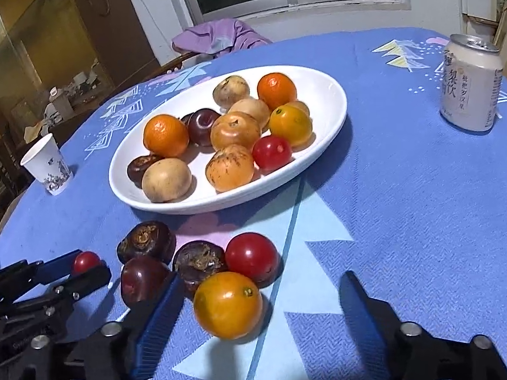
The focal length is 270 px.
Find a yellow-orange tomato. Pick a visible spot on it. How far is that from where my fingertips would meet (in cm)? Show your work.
Where the fingertips would meet: pixel (265, 280), depth ≈ 12.9 cm
Yellow-orange tomato: pixel (228, 303), depth ≈ 12.6 cm
Ahead = object depth − fingertip depth = 12.6 − 12.9 = -0.3 cm
Right of the fingertips ≈ -1.8 cm
Down from the fingertips ≈ 1.1 cm
Distance = √(ahead² + right² + down²) = √((-0.3)² + (-1.8)² + 1.1²) = 2.1 cm
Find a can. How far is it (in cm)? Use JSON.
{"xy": [473, 67], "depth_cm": 15.7}
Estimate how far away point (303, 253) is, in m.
0.17
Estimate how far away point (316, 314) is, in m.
0.14
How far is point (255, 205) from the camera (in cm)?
21.2
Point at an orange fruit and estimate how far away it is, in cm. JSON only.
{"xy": [165, 136], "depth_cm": 23.9}
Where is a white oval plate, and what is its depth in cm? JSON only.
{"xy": [322, 94], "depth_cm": 26.2}
